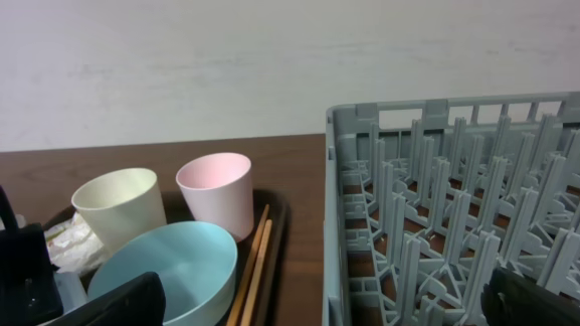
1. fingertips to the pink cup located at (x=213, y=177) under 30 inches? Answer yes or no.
yes
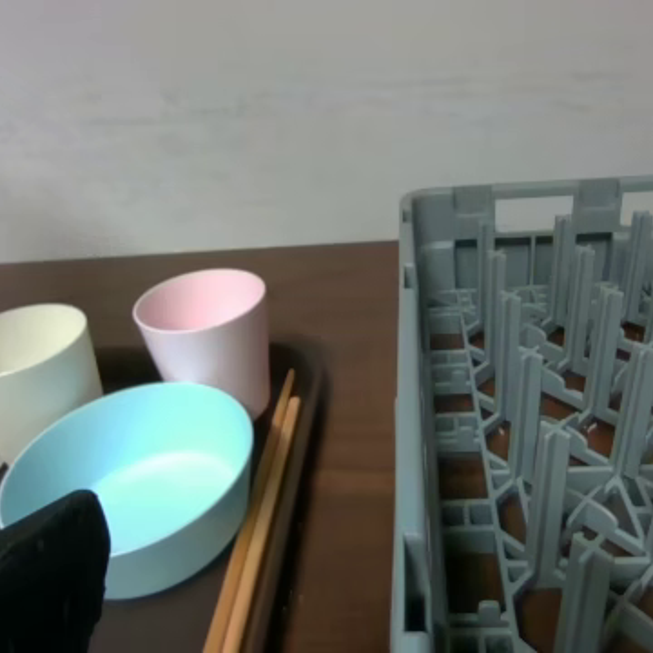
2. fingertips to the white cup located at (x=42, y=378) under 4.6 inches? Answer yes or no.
no
